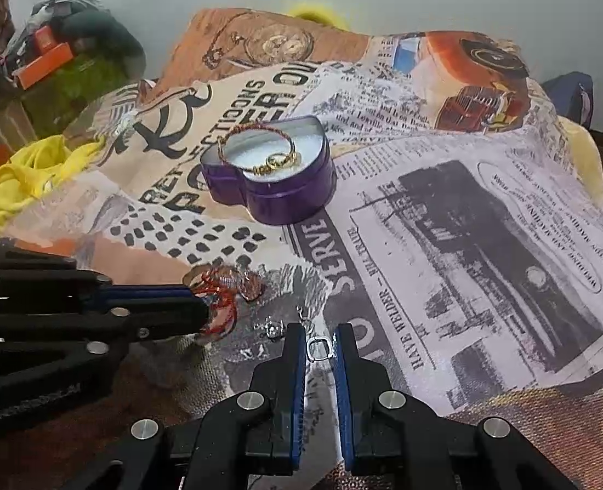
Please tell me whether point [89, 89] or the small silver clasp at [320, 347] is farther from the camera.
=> point [89, 89]
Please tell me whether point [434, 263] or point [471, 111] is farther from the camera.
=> point [471, 111]
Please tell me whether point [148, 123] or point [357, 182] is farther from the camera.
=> point [148, 123]
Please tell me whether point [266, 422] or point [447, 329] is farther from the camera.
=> point [447, 329]
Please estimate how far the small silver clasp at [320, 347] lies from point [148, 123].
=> 31.9 cm
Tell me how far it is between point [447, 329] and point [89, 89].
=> 180.7 cm
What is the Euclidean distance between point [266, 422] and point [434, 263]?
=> 13.3 cm
